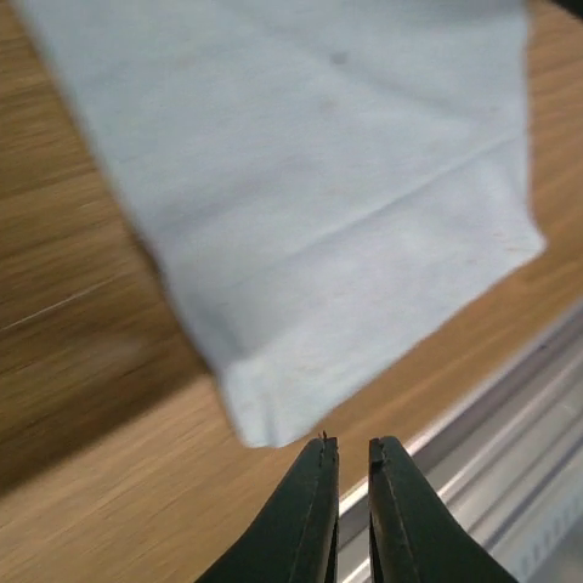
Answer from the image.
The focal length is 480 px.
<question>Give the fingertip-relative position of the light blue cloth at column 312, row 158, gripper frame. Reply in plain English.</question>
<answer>To land the fingertips on the light blue cloth at column 312, row 158, translate the gripper 1.0 cm left, 5.2 cm up and 4.9 cm forward.</answer>
